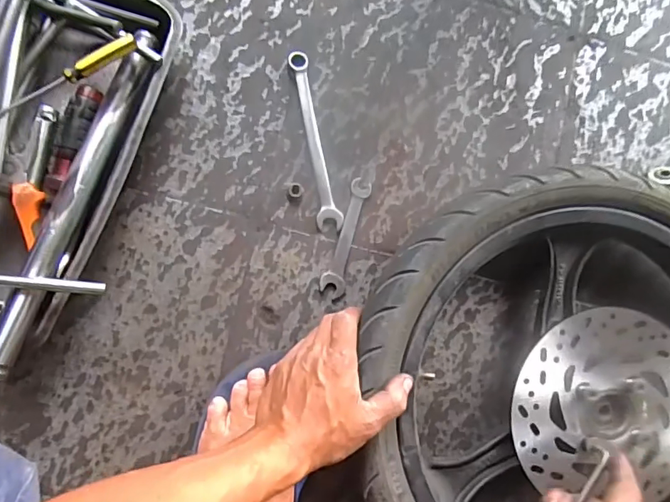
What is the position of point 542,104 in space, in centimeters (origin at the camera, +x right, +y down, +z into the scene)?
(23.3, -16.4, 54.7)

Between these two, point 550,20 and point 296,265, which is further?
point 550,20

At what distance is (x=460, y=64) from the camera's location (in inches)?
21.05

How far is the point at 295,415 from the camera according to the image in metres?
0.397

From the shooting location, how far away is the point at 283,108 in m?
0.505

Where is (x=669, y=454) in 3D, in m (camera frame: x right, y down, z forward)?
(0.304, 0.186, 0.445)

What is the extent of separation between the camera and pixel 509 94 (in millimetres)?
540

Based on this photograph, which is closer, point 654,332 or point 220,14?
point 654,332

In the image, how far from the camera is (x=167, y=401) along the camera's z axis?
467 millimetres

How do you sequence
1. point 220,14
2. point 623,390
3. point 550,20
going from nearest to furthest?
point 623,390 < point 220,14 < point 550,20

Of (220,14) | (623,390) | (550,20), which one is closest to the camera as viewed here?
(623,390)

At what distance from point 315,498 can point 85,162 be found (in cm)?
38.3

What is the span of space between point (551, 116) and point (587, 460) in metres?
0.357

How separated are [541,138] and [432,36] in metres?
0.166

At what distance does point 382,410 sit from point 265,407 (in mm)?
102

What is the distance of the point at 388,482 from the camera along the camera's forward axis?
1.400 ft

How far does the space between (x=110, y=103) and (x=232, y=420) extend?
31.0 cm

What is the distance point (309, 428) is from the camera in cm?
39.1

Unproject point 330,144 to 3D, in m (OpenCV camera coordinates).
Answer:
(-0.005, -0.111, 0.507)

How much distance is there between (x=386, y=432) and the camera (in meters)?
0.429

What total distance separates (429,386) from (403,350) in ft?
0.311

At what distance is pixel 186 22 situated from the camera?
49.3cm
